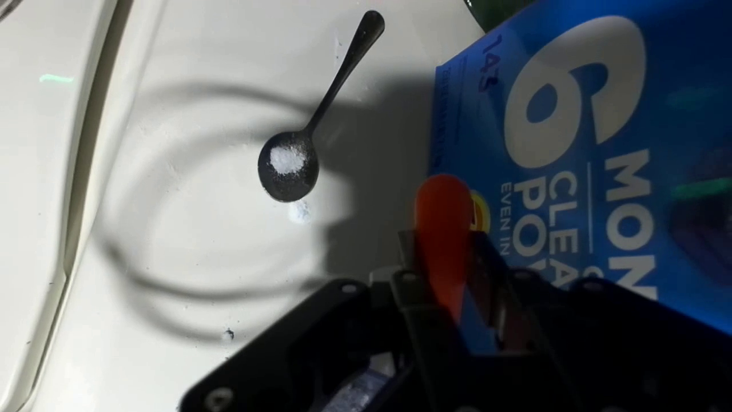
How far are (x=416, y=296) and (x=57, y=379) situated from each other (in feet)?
0.668

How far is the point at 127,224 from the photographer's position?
0.230 m

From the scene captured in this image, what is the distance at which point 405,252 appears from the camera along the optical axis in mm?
150

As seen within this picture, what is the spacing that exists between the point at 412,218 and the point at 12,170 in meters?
0.243

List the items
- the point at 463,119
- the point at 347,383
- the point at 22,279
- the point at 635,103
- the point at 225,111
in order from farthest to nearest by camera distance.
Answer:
1. the point at 463,119
2. the point at 225,111
3. the point at 22,279
4. the point at 635,103
5. the point at 347,383

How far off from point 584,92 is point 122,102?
0.254m

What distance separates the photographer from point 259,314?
25.4 centimetres

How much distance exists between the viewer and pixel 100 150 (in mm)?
235

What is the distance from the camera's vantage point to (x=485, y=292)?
143 mm

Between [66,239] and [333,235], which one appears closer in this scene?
[66,239]

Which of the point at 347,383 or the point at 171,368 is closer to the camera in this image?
the point at 347,383

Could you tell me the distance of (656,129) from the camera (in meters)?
0.181

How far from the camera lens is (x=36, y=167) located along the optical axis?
22.7cm

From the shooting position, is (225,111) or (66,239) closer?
(66,239)

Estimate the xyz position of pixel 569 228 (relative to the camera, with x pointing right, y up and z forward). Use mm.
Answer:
(100, -10, 211)

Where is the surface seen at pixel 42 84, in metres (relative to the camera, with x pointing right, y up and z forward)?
(-0.185, 0.070, 0.237)

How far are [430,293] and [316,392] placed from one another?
40 millimetres

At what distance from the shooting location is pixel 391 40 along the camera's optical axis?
1.088 ft

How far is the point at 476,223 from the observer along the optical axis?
0.273 meters

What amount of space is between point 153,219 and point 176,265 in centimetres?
2.9

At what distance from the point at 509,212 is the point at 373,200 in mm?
97

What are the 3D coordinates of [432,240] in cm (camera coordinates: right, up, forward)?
(2.4, -1.2, 15.8)

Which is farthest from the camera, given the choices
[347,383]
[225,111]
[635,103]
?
[225,111]
